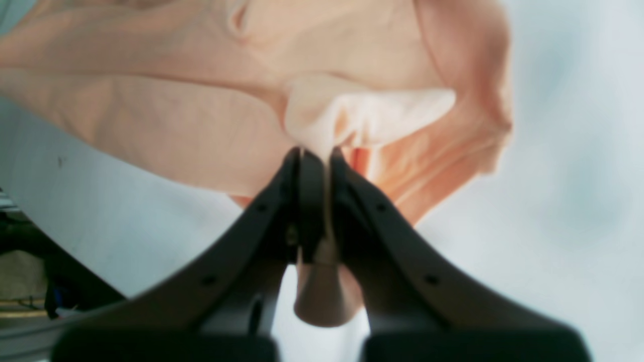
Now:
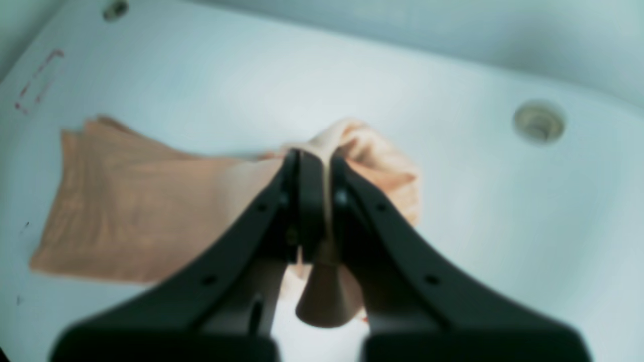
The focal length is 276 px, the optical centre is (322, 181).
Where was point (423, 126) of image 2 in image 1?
out of view
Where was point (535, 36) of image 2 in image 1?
out of view
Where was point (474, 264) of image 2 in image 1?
out of view
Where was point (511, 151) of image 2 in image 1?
out of view
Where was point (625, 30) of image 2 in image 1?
out of view
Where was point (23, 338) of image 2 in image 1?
[90, 191]
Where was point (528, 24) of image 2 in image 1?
out of view
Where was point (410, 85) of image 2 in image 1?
out of view
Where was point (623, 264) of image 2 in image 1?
out of view
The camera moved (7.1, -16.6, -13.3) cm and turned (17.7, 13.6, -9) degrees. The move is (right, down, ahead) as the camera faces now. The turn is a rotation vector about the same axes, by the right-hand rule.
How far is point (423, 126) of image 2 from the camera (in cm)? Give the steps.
In image 1: out of view, so can't triangulate
Depth ≈ 43.5 cm
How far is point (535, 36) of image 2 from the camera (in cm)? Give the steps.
In image 1: out of view, so can't triangulate
Depth ≈ 40.7 cm
